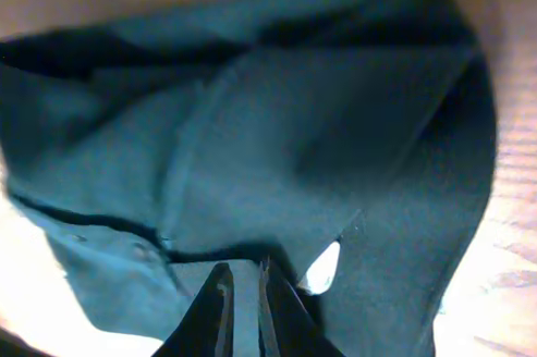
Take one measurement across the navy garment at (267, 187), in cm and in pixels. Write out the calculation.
Actual span ~ 19.2 cm
Endpoints: (42, 228), (495, 146)
Span in the image = sqrt((495 - 42)**2 + (228 - 146)**2) = 460 px
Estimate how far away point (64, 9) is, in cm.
18.5
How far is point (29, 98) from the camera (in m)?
0.160
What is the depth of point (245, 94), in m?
0.125
